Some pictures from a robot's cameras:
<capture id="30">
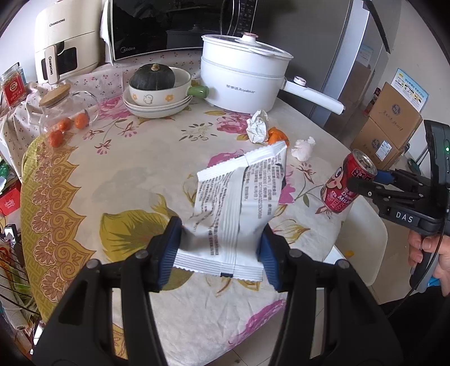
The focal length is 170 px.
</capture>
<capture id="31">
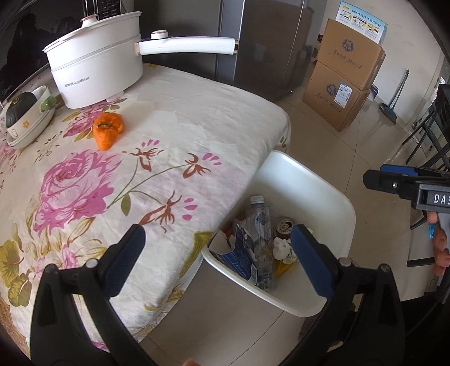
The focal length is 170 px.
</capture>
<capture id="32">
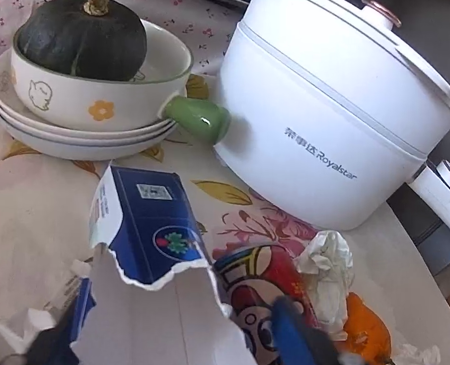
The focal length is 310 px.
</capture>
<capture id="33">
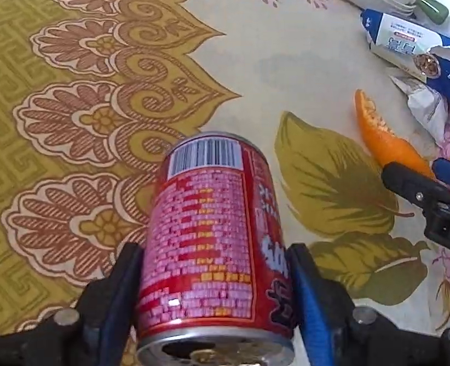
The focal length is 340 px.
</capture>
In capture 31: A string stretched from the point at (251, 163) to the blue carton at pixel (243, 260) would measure eighteen centimetres.
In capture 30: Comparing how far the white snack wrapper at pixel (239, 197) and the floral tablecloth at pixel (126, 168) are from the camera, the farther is the floral tablecloth.
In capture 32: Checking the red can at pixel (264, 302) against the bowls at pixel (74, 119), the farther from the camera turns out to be the bowls.
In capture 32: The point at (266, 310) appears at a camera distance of fourteen centimetres.
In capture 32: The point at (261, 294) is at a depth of fourteen centimetres.
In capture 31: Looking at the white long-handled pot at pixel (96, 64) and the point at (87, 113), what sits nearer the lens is the white long-handled pot at pixel (96, 64).
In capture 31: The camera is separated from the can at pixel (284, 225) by thirty-eight centimetres.
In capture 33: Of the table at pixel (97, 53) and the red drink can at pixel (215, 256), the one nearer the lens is the red drink can.
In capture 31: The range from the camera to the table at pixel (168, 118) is twenty-five centimetres.
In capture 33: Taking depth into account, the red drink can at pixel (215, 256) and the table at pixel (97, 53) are sixteen centimetres apart.
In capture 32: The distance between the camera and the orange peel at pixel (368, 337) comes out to seventeen centimetres.
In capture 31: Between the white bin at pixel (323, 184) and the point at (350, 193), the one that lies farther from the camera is the point at (350, 193).
